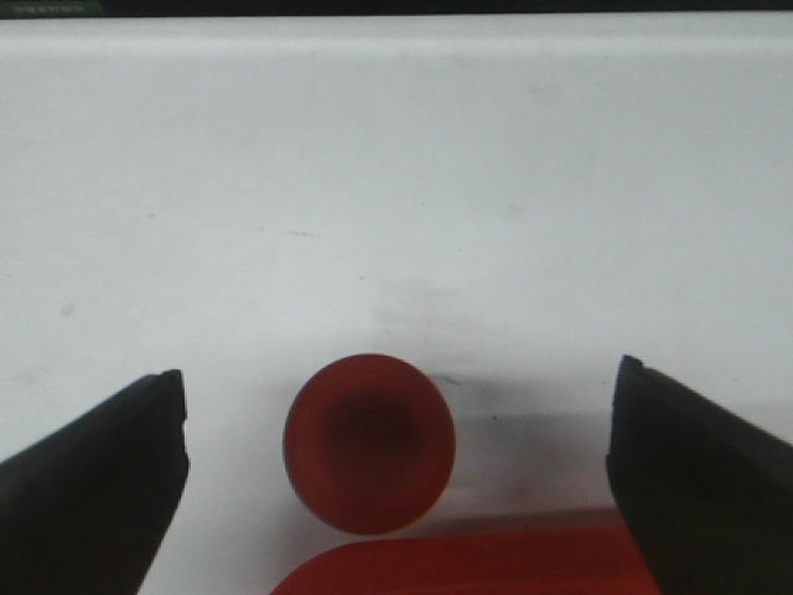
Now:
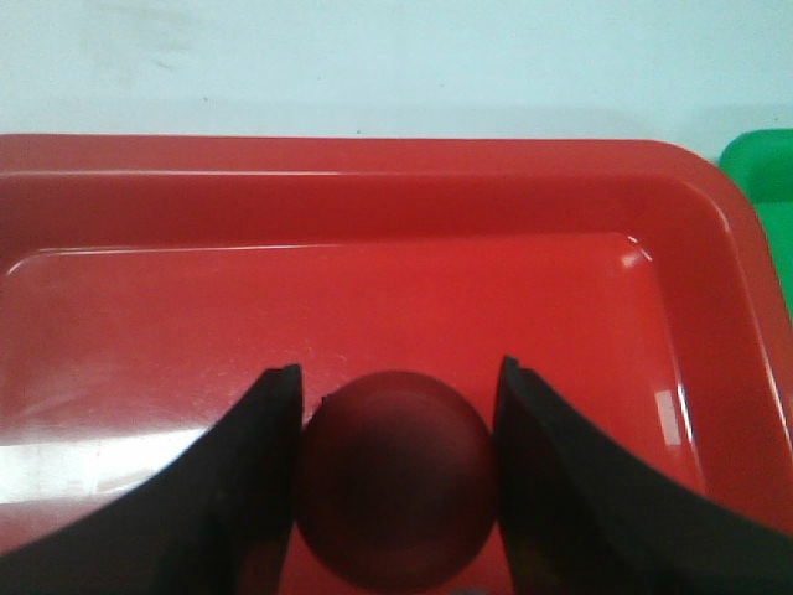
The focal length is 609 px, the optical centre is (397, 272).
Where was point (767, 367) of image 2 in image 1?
out of view
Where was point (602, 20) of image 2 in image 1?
out of view
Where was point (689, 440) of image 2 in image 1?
out of view
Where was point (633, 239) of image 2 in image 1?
out of view
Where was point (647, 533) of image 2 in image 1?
on the gripper
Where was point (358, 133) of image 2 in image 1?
hidden
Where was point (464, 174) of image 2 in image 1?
out of view
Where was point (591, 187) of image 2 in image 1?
out of view
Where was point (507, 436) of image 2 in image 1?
on the gripper
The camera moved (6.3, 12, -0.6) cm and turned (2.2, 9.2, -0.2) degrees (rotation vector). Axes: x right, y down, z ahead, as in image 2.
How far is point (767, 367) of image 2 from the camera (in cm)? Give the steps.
In image 1: out of view, so can't triangulate
Depth by eye ≈ 18.6 cm
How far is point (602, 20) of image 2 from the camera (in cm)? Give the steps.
In image 1: out of view, so can't triangulate
Depth by eye ≈ 25.2 cm
